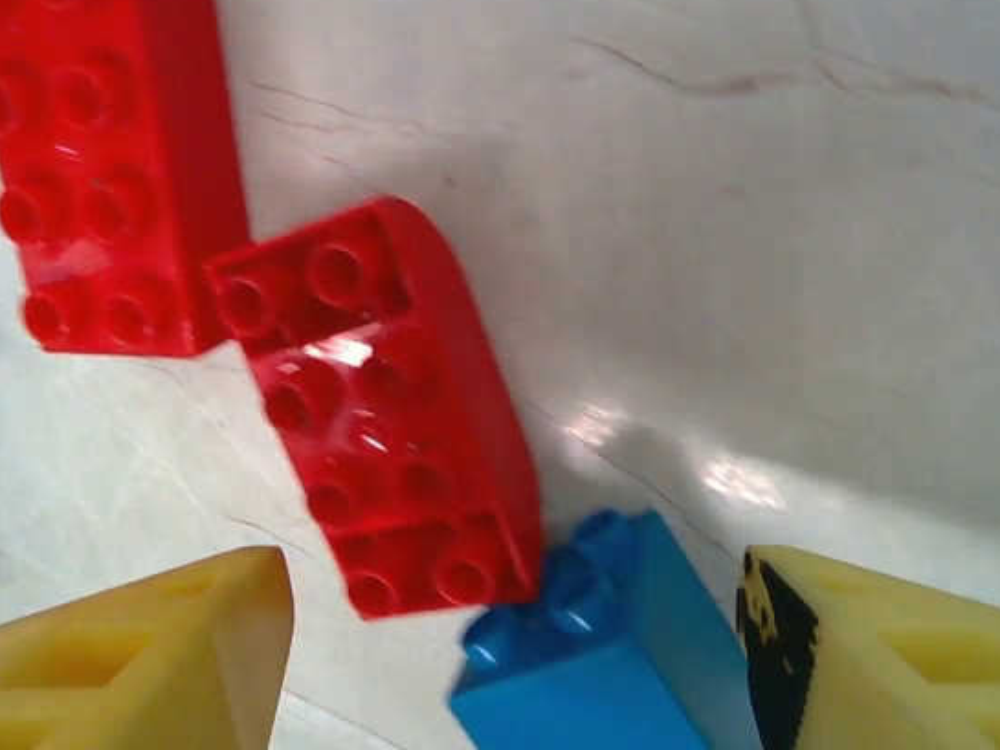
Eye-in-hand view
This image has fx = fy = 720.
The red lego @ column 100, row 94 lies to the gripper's left.
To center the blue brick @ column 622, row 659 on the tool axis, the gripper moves 14 mm to the right and 8 mm down.
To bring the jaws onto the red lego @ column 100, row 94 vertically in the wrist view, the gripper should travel 56 mm up.
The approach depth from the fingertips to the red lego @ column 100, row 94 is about 34 mm.
